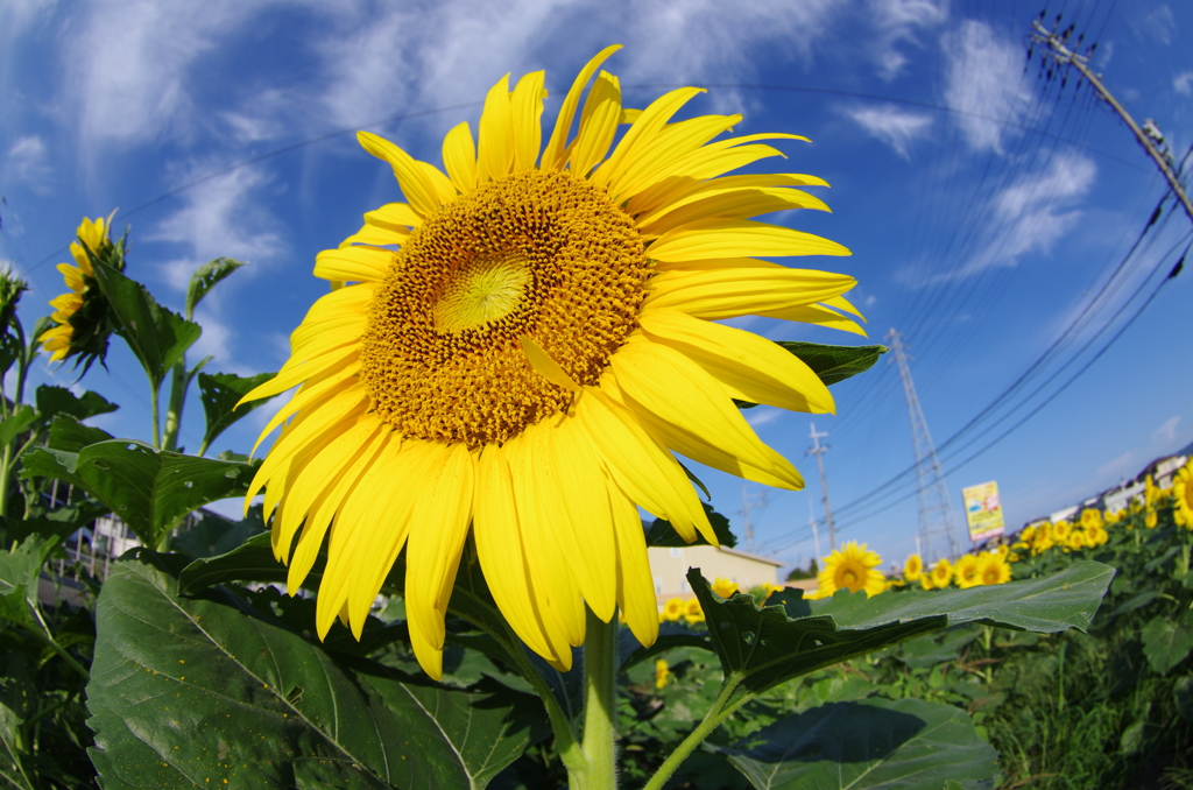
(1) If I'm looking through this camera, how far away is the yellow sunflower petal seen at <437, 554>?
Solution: roughly 0.287 meters
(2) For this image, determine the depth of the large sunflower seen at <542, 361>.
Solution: roughly 0.303 meters
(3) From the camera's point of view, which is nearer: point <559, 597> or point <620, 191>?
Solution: point <559, 597>
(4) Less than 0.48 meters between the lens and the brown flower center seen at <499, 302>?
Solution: yes
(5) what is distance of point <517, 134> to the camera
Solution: roughly 0.391 meters
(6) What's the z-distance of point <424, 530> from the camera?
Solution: roughly 0.295 meters
